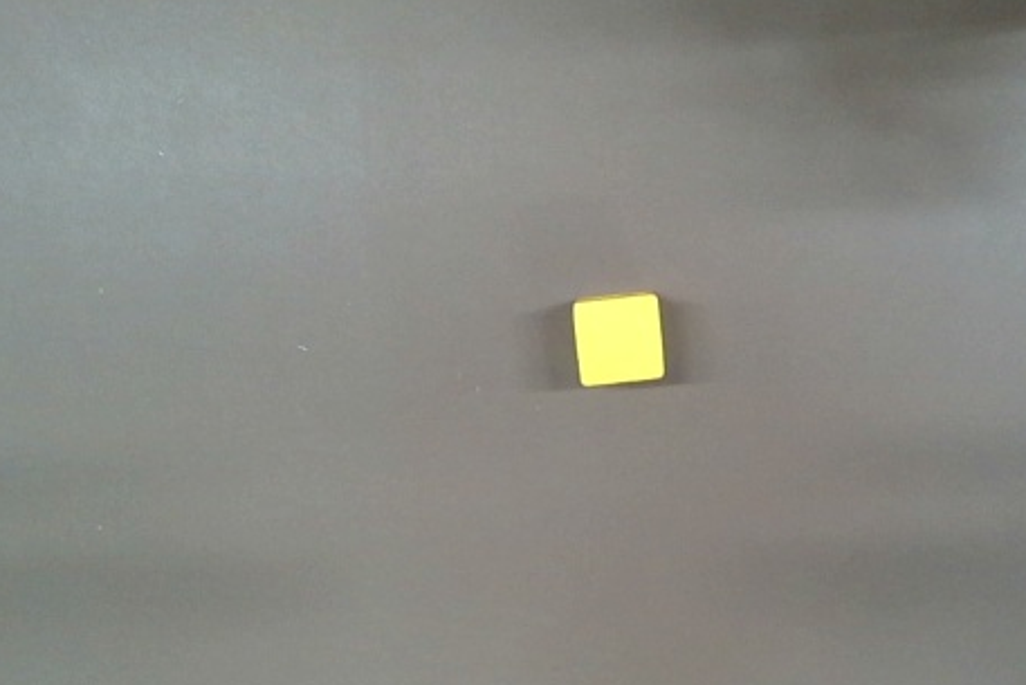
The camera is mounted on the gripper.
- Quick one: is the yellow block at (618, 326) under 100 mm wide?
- Yes.
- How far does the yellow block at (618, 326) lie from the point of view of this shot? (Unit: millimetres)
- 506 mm.
